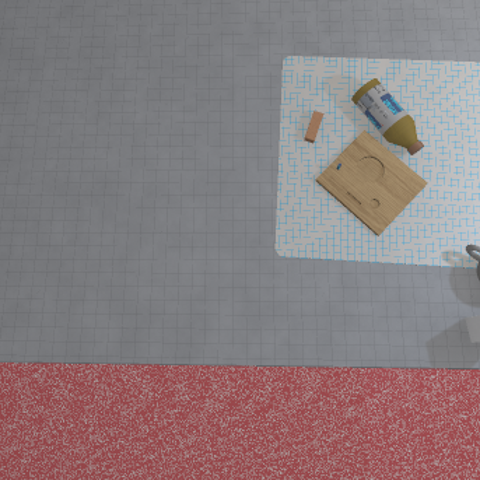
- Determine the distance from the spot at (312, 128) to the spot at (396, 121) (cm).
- 15.9 cm
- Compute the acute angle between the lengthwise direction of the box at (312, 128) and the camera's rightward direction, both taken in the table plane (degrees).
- 70°
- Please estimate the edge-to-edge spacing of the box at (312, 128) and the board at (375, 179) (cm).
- 5.4 cm
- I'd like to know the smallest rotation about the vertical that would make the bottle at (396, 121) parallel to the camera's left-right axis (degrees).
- 54°
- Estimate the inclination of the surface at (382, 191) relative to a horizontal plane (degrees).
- 0°
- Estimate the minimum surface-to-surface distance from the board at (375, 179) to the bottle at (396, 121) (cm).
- 1.1 cm
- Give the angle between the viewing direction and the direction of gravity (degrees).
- 11°
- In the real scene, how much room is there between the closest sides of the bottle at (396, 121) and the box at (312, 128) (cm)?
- 6.1 cm
